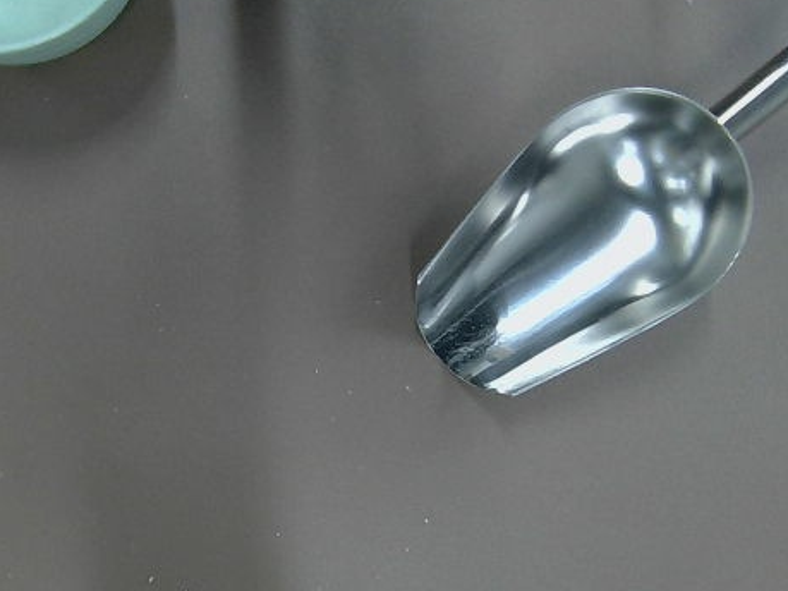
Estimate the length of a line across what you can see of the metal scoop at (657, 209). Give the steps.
Actual span: about 9.6 cm
Endpoints: (594, 96), (704, 293)
Span in the image = sqrt((704 - 594)^2 + (293 - 96)^2) = 226 px
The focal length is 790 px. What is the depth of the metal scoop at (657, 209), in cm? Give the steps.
Distance = focal length * actual span / span in the image = 790 * 9.6 / 226 = 33.6 cm
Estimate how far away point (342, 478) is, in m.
0.379
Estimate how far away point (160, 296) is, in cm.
38.5
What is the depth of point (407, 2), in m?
0.382
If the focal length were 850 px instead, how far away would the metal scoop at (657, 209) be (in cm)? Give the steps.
Distance = focal length * actual span / span in the image = 850 * 9.6 / 226 = 36.1 cm
